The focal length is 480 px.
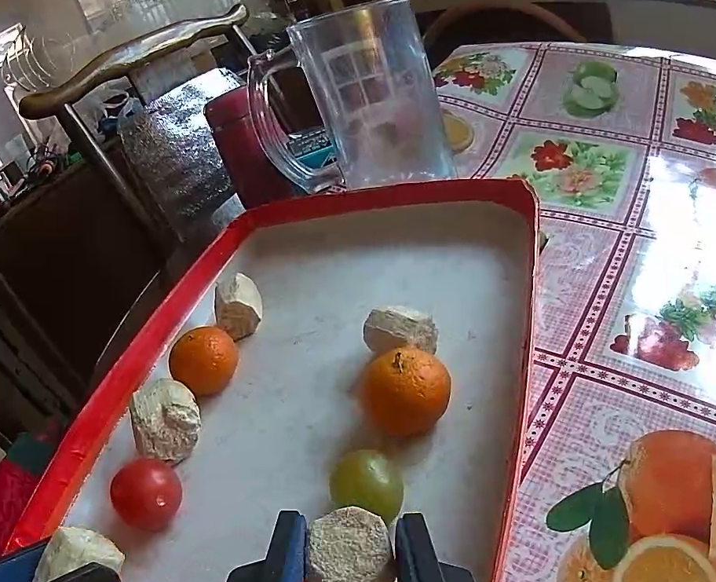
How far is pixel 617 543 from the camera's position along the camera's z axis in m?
0.126

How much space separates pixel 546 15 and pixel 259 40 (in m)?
0.935

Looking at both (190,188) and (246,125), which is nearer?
(246,125)

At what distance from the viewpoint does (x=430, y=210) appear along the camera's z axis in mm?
305

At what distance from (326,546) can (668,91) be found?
0.449m

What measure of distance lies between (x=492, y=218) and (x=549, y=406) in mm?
138

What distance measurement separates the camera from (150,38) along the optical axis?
0.667 m

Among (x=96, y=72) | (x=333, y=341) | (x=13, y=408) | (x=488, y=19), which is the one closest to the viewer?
(x=333, y=341)

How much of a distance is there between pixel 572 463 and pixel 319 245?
0.717ft

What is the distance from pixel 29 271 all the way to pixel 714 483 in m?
1.239

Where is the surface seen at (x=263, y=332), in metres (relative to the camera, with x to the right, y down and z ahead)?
(-0.054, 0.023, 0.271)

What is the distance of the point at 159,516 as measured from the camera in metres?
0.168

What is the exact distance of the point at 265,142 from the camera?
0.321 meters

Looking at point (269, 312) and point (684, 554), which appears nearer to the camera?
point (684, 554)

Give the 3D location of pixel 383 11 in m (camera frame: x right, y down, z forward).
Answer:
(0.016, -0.173, 0.259)

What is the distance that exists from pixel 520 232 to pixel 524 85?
0.224 meters

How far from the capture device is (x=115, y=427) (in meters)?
0.229

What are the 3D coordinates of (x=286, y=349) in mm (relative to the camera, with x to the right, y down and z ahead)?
(-37, 31, 251)

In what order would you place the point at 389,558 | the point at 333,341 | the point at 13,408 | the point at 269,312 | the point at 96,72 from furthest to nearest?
the point at 13,408, the point at 96,72, the point at 269,312, the point at 333,341, the point at 389,558

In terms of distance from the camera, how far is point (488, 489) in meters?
0.155

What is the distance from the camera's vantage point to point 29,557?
123 millimetres

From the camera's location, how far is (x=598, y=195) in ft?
0.980

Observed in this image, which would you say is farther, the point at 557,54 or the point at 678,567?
the point at 557,54
